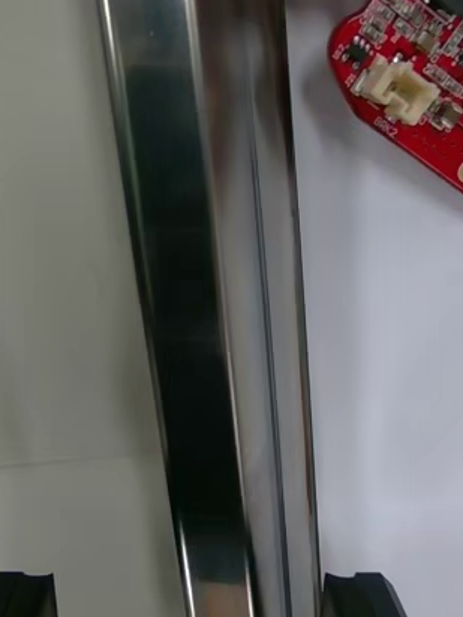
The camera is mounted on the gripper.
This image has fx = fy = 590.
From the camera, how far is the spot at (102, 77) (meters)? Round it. 0.09 m
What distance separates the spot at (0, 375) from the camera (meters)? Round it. 0.11 m
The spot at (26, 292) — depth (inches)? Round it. 4 in
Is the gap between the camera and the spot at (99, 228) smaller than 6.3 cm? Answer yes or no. no
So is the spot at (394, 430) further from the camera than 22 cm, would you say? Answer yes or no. no
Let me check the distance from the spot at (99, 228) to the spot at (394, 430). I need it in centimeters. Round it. 7 cm
